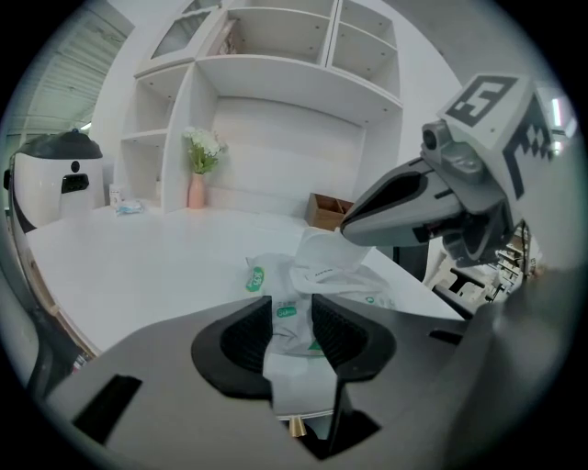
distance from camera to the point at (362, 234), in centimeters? approximately 11.0 cm
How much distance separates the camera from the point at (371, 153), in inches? approximately 19.3 in
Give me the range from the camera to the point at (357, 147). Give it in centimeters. approximately 55.0 cm
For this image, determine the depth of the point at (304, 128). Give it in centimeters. approximately 51.3 cm
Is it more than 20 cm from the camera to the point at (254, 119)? yes
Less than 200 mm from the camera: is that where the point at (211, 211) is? no
